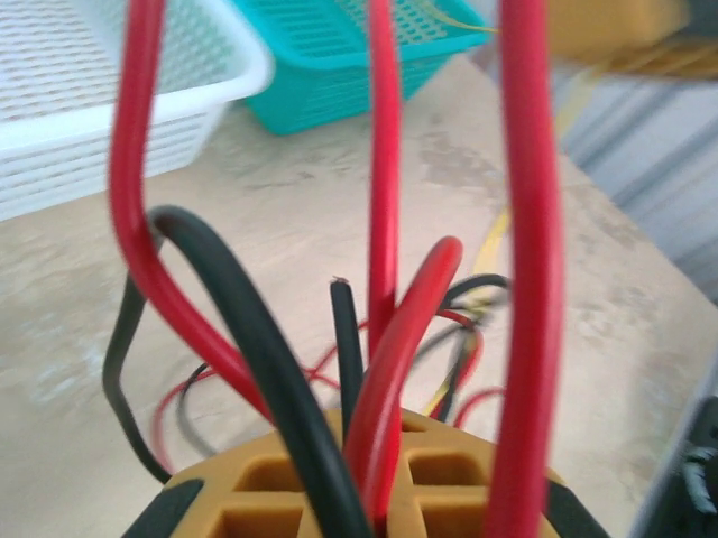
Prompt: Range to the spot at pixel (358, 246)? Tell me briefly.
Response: Roughly 36.7 cm from the viewpoint.

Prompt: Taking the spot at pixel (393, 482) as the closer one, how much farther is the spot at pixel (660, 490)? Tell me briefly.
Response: Around 28.7 cm deeper.

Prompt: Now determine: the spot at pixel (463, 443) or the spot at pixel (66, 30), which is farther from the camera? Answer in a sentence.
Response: I think the spot at pixel (66, 30).

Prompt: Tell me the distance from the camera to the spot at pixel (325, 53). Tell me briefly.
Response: Close to 48.7 cm.

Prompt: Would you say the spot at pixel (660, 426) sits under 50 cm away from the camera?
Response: Yes.

